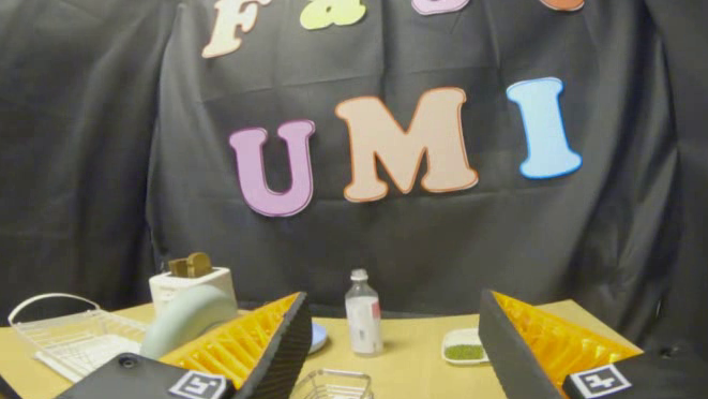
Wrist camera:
Input: Estimate the real-world distance between the spot at 280,15 and the spot at 407,112. Tell me briefly.
Output: approx 23.8 inches
Input: How much more distant from the viewpoint is the spot at 407,112 than the spot at 418,335? Tell me briefly.
Output: Roughly 8.7 inches farther from the camera.
Input: depth check: the spot at 226,249 vs the spot at 424,136, which is farther
Tell me briefly.
Output: The spot at 226,249 lies farther out.
